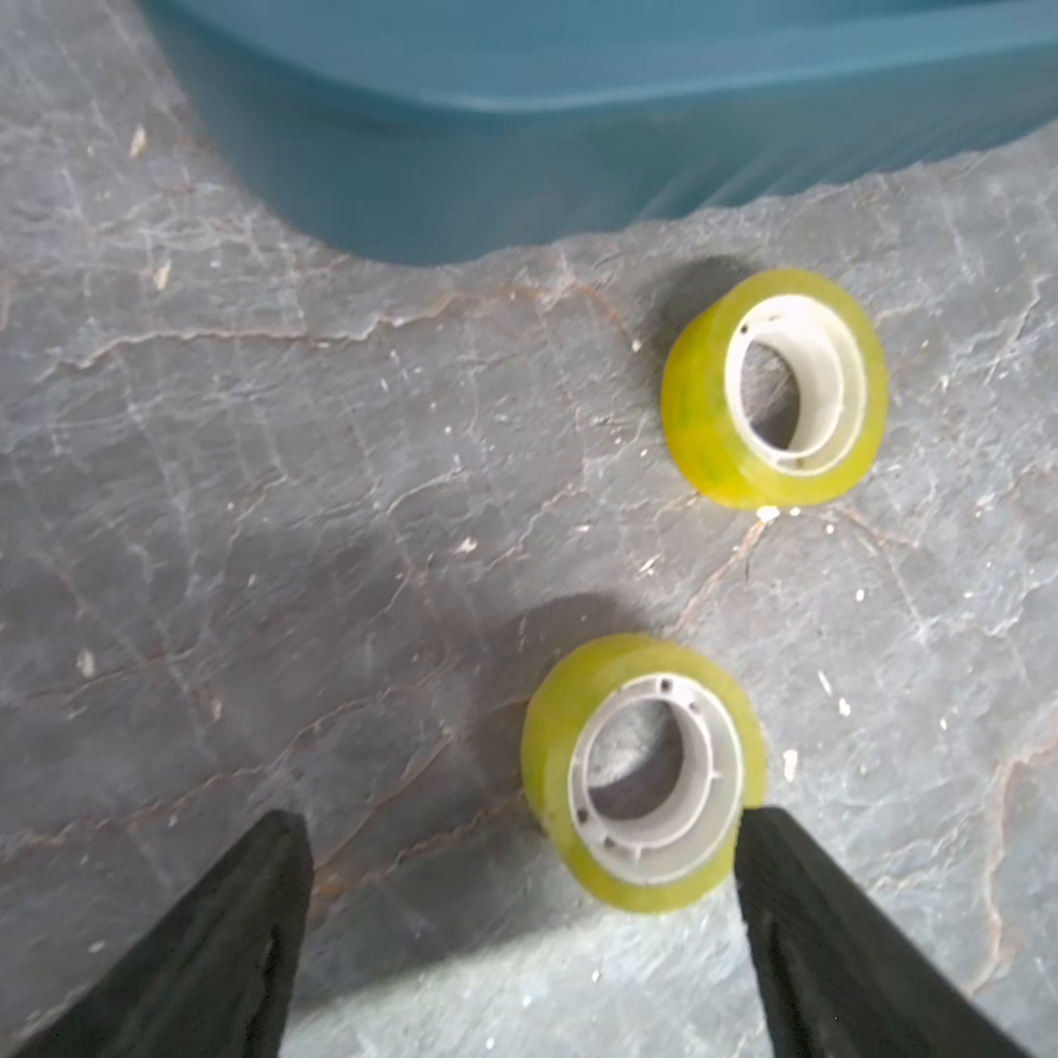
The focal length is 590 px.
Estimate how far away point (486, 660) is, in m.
0.12
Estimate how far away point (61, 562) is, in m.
0.10
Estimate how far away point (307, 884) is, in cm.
9.9
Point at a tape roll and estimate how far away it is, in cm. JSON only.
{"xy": [655, 861], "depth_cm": 11.3}
